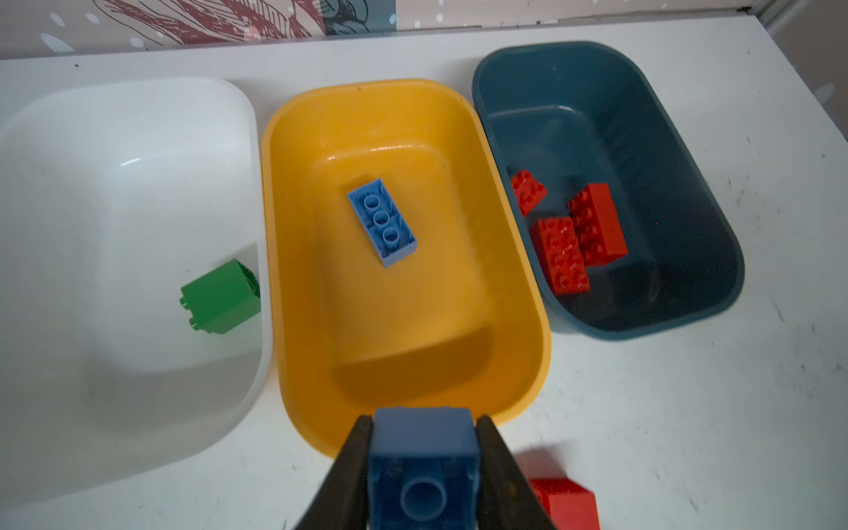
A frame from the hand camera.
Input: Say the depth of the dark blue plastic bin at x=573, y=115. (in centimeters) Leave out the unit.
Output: 32.5
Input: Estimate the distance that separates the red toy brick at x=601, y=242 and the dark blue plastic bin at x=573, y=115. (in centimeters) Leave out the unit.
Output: 15.3
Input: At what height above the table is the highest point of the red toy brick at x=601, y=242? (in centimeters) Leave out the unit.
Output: 3.4
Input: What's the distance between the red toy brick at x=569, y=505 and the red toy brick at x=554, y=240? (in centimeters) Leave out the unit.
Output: 17.5
